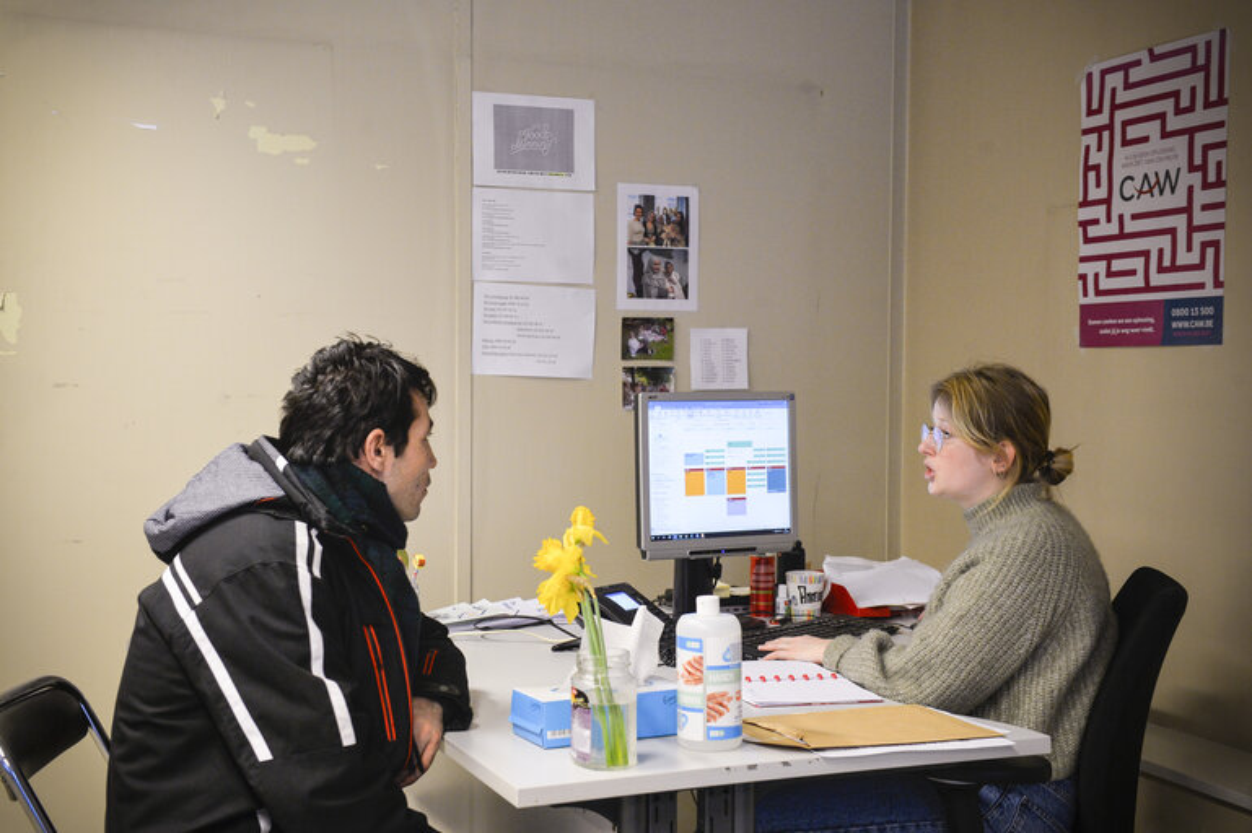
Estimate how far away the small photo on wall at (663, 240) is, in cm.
344.3
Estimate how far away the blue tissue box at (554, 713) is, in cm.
176.8
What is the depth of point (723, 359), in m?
3.514
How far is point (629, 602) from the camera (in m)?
2.621
